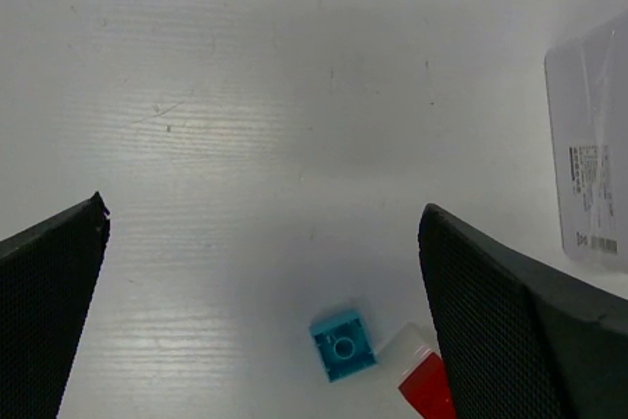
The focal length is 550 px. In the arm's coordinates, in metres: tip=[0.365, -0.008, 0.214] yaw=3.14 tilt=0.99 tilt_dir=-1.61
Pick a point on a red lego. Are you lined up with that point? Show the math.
Red lego: at (428, 391)
Spot straight below the gripper: (258, 207)
Error right in the picture ≈ 0.101 m
Error up in the picture ≈ -0.107 m
Picture right, in the arm's axes = (cos(yaw), sin(yaw)) = (cos(3.14), sin(3.14)) = (-1.000, 0.002)
Picture up, in the arm's axes = (-sin(yaw), cos(yaw)) = (-0.002, -1.000)
Move = error right · picture right + error up · picture up = 0.101 · (-1.000, 0.002) + (-0.107) · (-0.002, -1.000) = (-0.101, 0.107) m
Target = tip + move = (0.365, -0.008) + (-0.101, 0.107) = (0.264, 0.099) m
Length of the move = √((-0.101)² + 0.107²) = 0.147 m
Lined up (within 0.02 m)? 0.147 ≥ 0.02, so no
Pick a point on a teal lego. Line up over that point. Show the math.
Teal lego: at (343, 344)
Spot straight below the gripper: (258, 207)
Error right in the picture ≈ 0.053 m
Error up in the picture ≈ -0.084 m
Picture right, in the arm's axes = (cos(yaw), sin(yaw)) = (cos(3.14), sin(3.14)) = (-1.000, 0.002)
Picture up, in the arm's axes = (-sin(yaw), cos(yaw)) = (-0.002, -1.000)
Move = error right · picture right + error up · picture up = 0.053 · (-1.000, 0.002) + (-0.084) · (-0.002, -1.000) = (-0.053, 0.084) m
Target = tip + move = (0.365, -0.008) + (-0.053, 0.084) = (0.312, 0.076) m
Length of the move = √((-0.053)² + 0.084²) = 0.099 m
Already lined up (within 0.02 m)? 0.099 ≥ 0.02, so no
